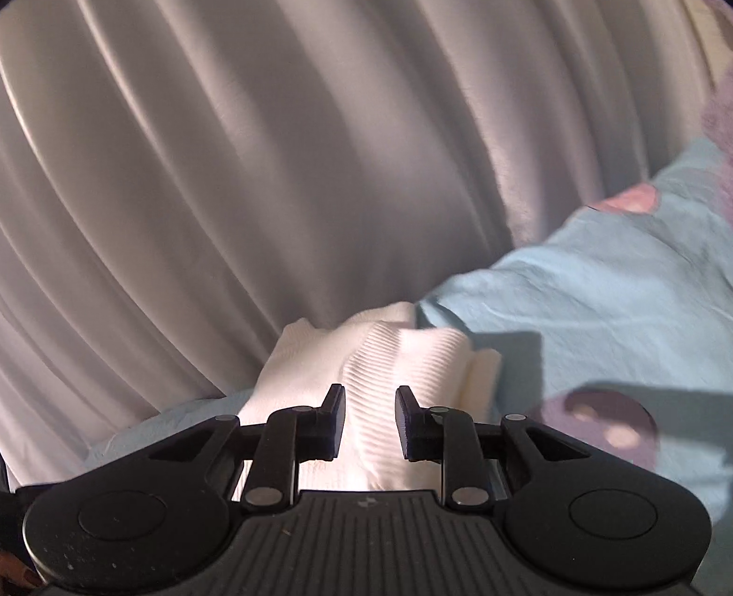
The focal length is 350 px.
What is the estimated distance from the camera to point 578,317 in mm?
233

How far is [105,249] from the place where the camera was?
37.5 cm

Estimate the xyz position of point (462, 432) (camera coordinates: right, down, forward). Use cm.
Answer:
(2.4, 3.4, 8.1)

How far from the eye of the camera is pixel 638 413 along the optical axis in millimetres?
152

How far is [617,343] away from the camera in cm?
19.4

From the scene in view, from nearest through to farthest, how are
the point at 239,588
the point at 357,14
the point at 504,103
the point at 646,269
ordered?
the point at 239,588, the point at 646,269, the point at 357,14, the point at 504,103

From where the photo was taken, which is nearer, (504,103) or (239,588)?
(239,588)

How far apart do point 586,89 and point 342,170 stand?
31.9cm

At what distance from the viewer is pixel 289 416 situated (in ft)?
0.296

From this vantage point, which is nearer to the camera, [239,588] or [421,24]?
[239,588]

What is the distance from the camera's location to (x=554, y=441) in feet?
0.237

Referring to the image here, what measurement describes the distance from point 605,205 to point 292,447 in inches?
14.18

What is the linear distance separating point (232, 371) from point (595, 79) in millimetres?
659

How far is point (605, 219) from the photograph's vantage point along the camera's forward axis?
0.264 metres

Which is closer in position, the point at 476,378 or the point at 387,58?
the point at 476,378

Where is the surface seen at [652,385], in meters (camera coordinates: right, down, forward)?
(0.174, 0.051, 0.156)

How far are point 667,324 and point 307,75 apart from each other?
399 mm

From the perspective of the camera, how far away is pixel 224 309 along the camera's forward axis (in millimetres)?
482

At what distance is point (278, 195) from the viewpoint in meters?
0.395

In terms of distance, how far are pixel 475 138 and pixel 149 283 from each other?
45.9 cm

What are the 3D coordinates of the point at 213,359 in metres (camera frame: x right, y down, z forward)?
(-0.236, 0.094, 0.499)

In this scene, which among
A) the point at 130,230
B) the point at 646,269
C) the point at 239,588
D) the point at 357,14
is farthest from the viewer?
the point at 130,230

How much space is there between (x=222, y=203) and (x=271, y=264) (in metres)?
0.103
